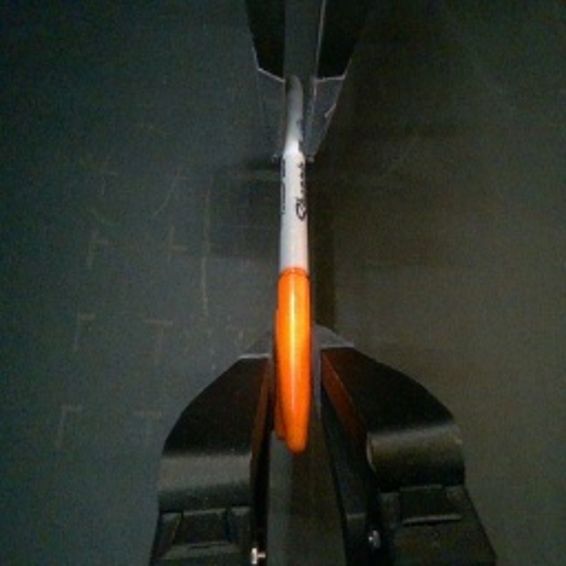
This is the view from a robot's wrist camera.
Which is the more distant of the point at (239, 312) and the point at (34, 29)?

The point at (34, 29).

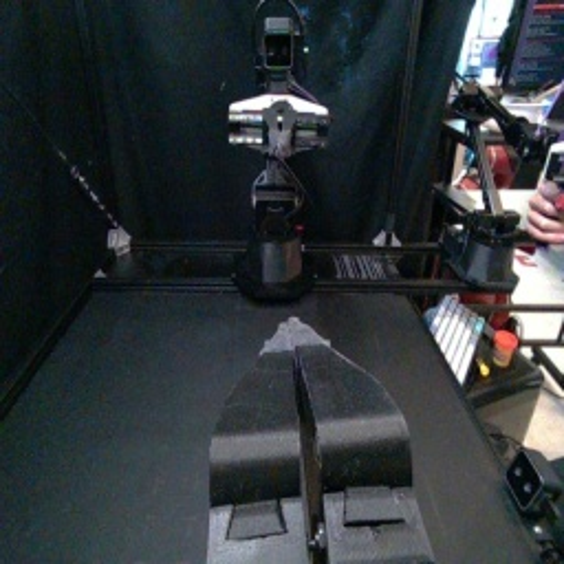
Which is the more distant of the point at (428, 267) and the point at (89, 399)?

The point at (428, 267).

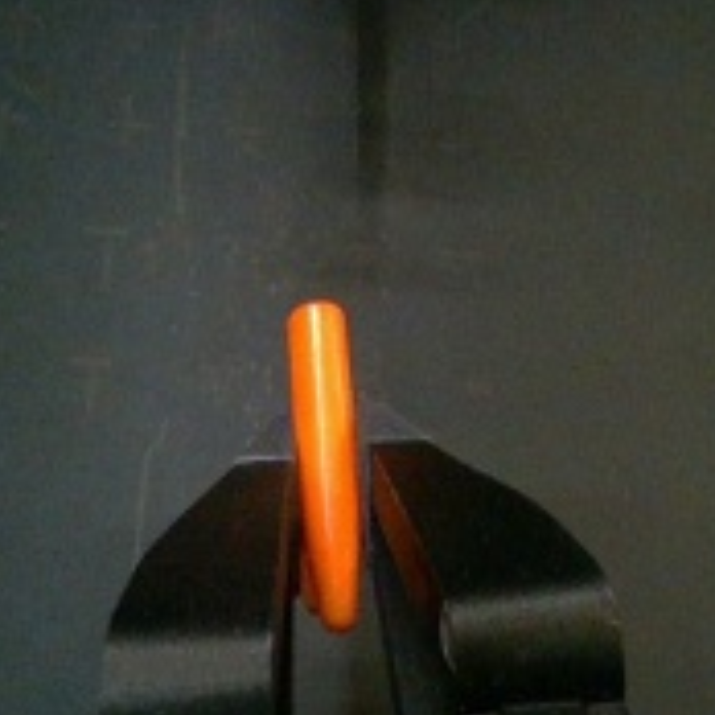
Which is the more distant of the point at (638, 655) and the point at (478, 141)?

The point at (478, 141).

